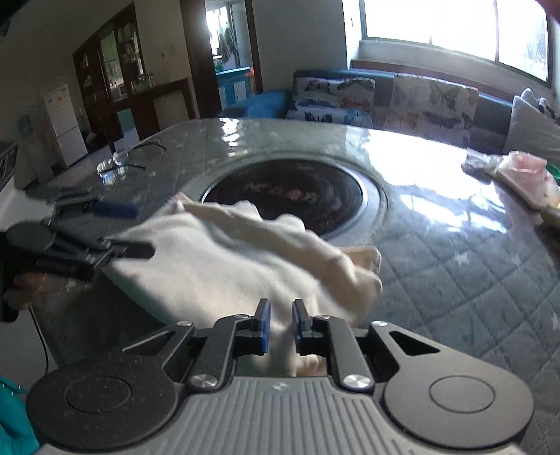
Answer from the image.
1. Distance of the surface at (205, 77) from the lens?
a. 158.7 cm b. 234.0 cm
b.
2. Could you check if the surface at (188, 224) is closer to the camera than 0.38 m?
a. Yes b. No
a.
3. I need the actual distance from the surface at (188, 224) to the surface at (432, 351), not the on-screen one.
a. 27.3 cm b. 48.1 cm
a.
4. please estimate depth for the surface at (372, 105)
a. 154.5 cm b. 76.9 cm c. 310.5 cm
a.
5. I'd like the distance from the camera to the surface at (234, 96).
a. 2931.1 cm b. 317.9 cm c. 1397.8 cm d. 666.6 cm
b.
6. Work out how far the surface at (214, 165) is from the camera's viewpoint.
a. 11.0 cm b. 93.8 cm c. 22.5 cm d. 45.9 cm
d.
